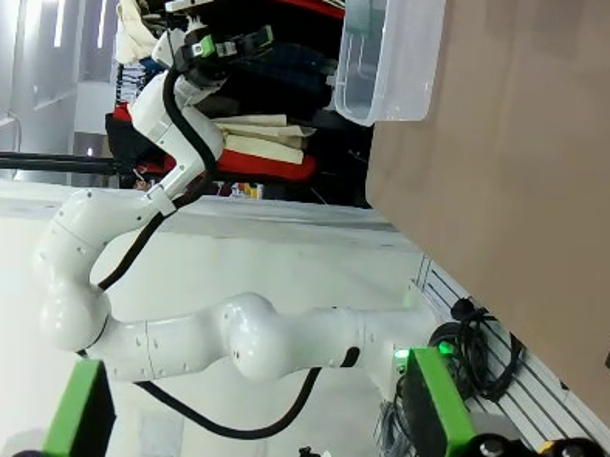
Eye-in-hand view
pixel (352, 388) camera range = 2.345 m
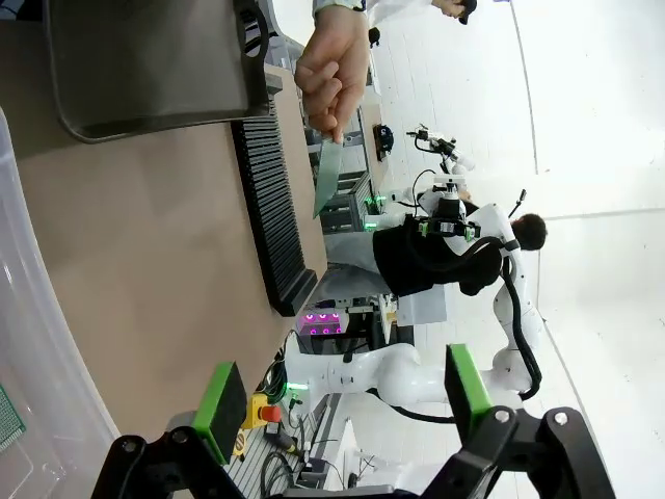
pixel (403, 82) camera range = 3.853 m
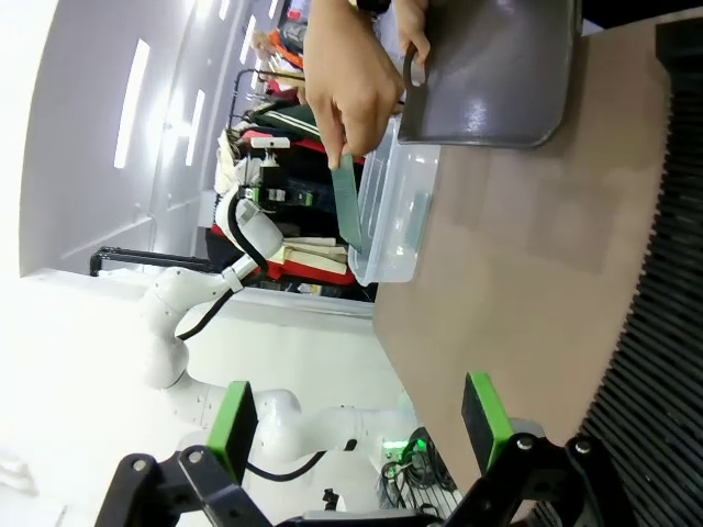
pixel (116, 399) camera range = 1.949 m
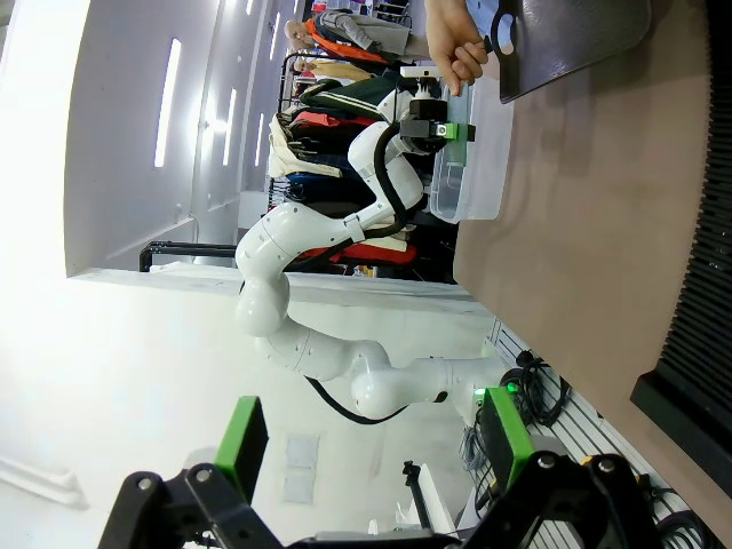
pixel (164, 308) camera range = 1.961 m
